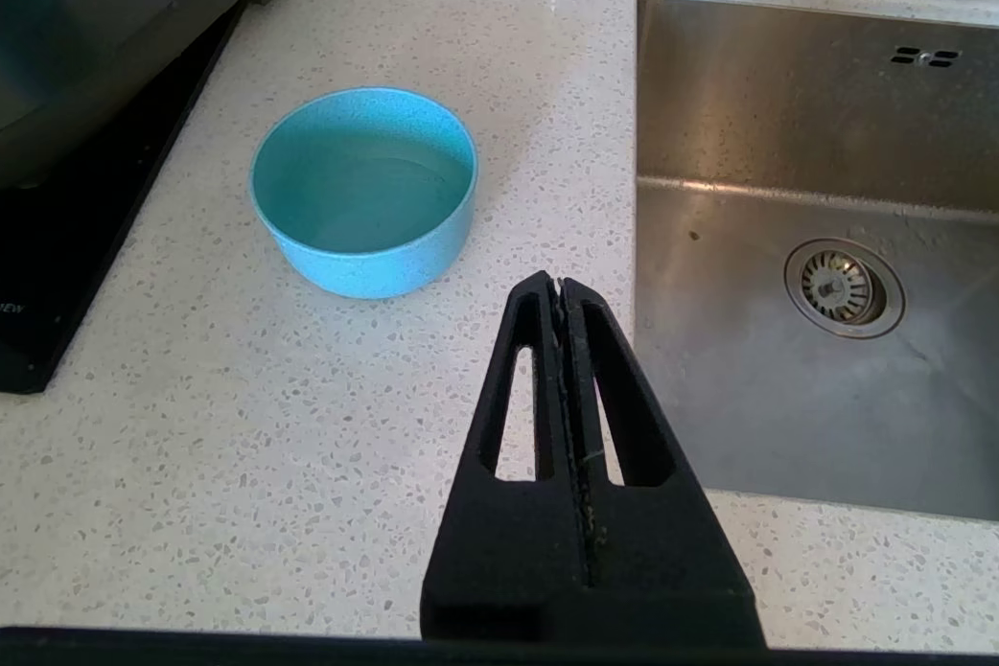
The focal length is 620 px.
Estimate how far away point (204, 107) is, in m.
0.38
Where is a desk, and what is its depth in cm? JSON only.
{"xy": [171, 455], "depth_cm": 27.8}
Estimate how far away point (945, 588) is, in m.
0.25
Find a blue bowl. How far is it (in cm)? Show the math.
Location: (363, 189)
Opposite edges: (350, 297), (373, 87)
Size in the image = √((373 - 350)² + (297 - 87)²) = 211 px
True size ≈ 11.4 cm
Distance from the camera = focal length · true size / size in the image = 620 · 11.4 / 211 = 33.5 cm
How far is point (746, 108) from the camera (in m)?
0.48
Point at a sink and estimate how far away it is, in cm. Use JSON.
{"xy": [841, 120], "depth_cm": 47.4}
